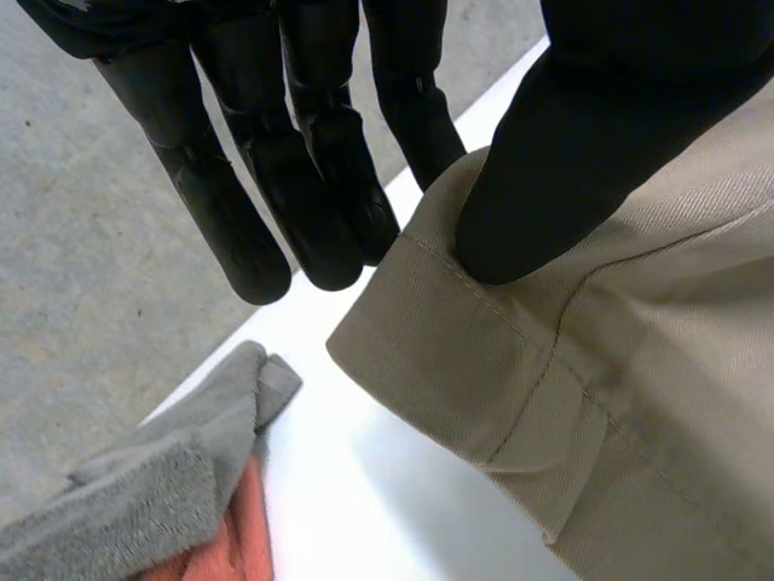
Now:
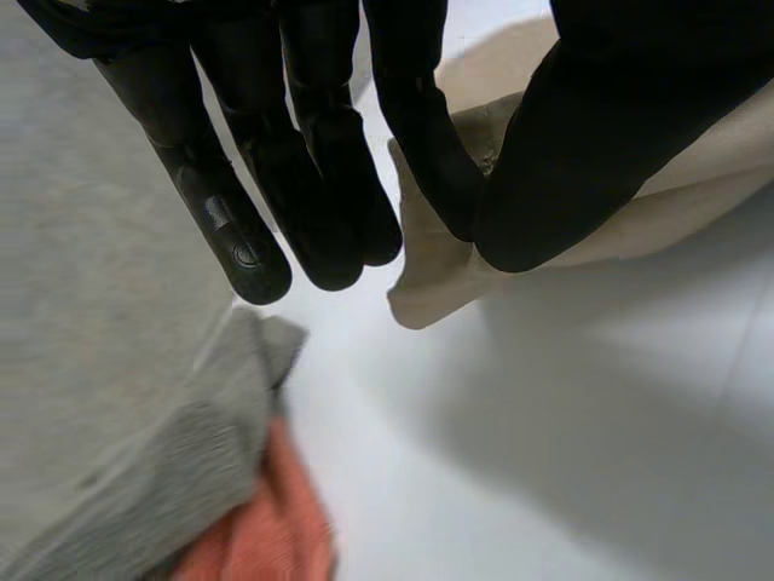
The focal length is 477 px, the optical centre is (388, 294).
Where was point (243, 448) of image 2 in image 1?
[218, 490]
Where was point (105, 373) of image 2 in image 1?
[113, 360]
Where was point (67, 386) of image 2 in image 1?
[75, 364]
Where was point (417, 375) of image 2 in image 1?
[385, 464]
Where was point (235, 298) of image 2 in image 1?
[248, 318]
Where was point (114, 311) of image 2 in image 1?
[136, 306]
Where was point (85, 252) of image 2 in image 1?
[125, 248]
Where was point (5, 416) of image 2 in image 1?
[14, 379]
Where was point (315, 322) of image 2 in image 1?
[312, 375]
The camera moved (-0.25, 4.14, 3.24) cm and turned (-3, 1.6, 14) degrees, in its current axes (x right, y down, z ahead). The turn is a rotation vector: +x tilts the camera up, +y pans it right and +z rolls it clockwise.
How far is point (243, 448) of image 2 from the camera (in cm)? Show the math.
In image 1: (218, 490)
Lens distortion: small
Corrected for the turn = (218, 490) rotated by (3, -1.6, -14) degrees = (256, 499)
Disparity in y = 499 − 448 = 51 px
Pixels from centre = 499 − 294 = 205 px
Depth = (focal length × move down − pixels from centre × move ahead) ÷ disparity = (477 × 4.14 − 205 × 3.24) ÷ 51 = (1974.78 − 664.2) ÷ 51 = 1310.58 ÷ 51 = 25.7 cm
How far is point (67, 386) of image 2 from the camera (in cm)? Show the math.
In image 1: (75, 364)
Lens distortion: small
Corrected for the turn = (75, 364) rotated by (3, -1.6, -14) degrees = (83, 416)
Disparity in y = 416 − 386 = 30 px
Pixels from centre = 416 − 294 = 122 px
Depth = (focal length × move down − pixels from centre × move ahead) ÷ disparity = (477 × 4.14 − 122 × 3.24) ÷ 30 = (1974.78 − 395.28) ÷ 30 = 1579.5 ÷ 30 = 52.6 cm
